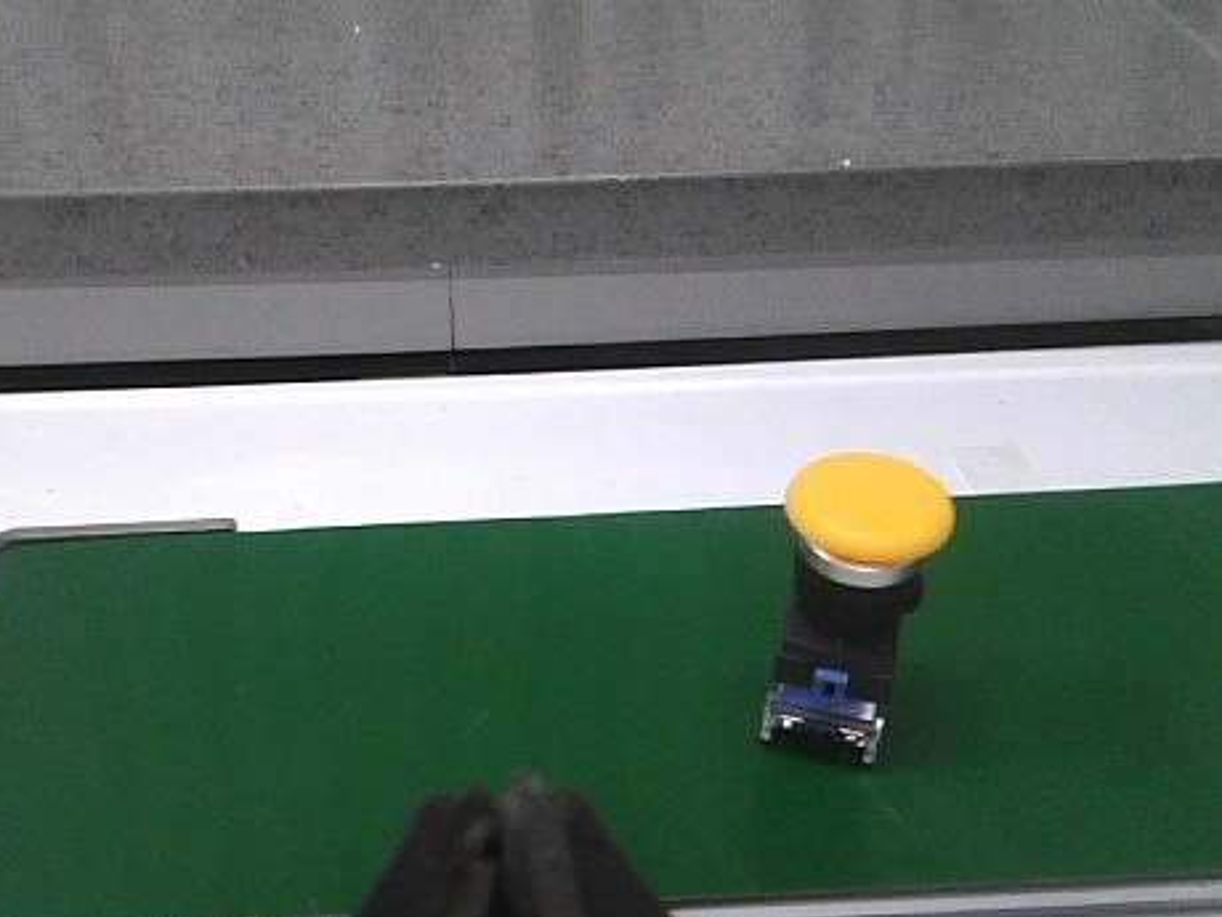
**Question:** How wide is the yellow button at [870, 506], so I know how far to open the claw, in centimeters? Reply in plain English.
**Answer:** The breadth of the yellow button at [870, 506] is about 3.7 cm.

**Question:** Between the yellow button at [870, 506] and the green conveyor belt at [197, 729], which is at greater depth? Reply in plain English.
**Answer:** Between the yellow button at [870, 506] and the green conveyor belt at [197, 729], the greater distance from the camera belongs to the green conveyor belt.

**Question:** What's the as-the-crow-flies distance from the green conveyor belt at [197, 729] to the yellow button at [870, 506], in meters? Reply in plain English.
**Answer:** As the crow flies, the green conveyor belt at [197, 729] to the yellow button at [870, 506] is 0.185 m.

